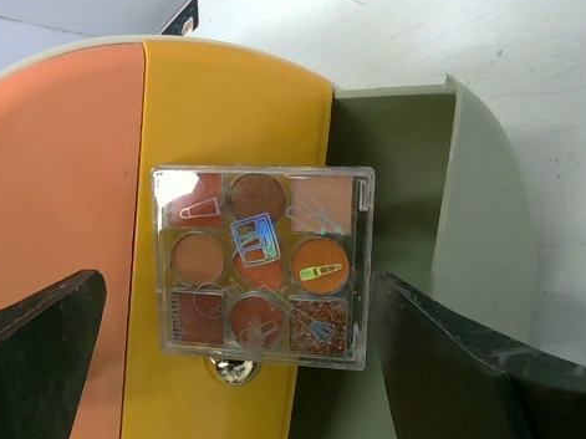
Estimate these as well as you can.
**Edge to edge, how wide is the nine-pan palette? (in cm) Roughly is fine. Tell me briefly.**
Just about 7 centimeters.

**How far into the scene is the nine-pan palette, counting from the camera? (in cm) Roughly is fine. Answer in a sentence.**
The depth is 15 centimeters.

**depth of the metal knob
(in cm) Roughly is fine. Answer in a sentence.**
I'd say 18 centimeters.

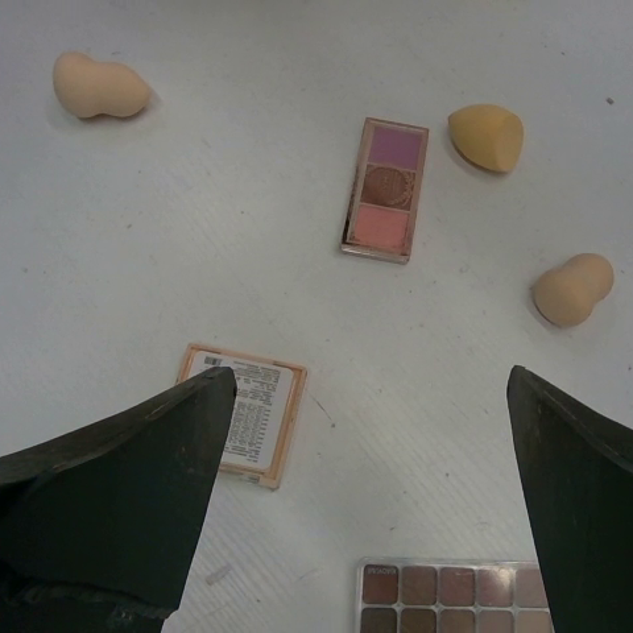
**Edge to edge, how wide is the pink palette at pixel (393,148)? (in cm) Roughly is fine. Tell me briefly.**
Just about 4 centimeters.

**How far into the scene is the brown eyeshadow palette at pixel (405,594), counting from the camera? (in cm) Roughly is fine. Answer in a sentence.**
The depth is 27 centimeters.

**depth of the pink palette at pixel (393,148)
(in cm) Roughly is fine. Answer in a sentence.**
I'd say 36 centimeters.

